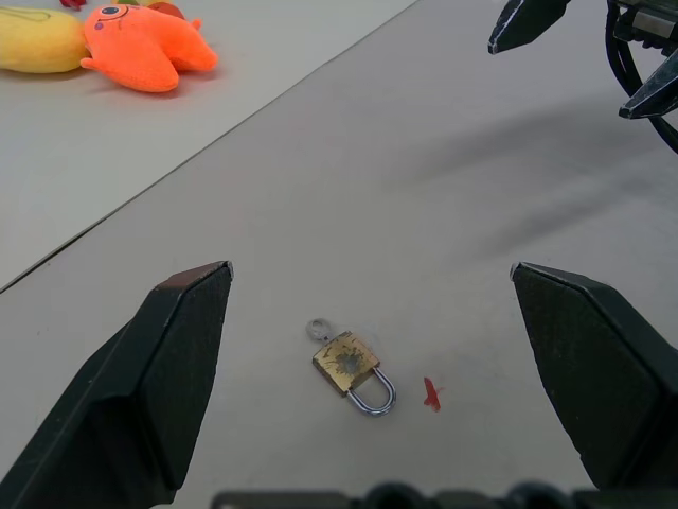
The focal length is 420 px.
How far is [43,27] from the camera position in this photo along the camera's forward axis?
338mm

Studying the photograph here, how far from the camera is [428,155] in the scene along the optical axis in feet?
1.019

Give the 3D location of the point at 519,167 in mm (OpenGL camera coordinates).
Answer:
(134, 66, -309)

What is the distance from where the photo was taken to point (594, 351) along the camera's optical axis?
0.074 m

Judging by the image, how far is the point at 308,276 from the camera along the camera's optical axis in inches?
9.21

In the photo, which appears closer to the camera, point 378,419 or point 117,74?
point 378,419

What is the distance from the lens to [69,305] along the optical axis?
219 millimetres

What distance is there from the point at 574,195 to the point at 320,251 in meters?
0.186

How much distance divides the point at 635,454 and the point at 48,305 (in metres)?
0.252

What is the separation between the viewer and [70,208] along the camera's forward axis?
0.870 ft

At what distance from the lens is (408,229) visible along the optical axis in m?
0.260

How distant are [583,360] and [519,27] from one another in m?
0.192

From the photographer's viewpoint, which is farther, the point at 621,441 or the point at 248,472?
the point at 248,472

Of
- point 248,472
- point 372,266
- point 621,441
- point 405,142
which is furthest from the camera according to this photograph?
point 405,142

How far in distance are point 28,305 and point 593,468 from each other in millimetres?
255

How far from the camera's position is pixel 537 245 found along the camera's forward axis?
0.258 metres

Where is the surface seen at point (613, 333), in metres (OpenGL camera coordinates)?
(0.046, -0.013, -0.069)
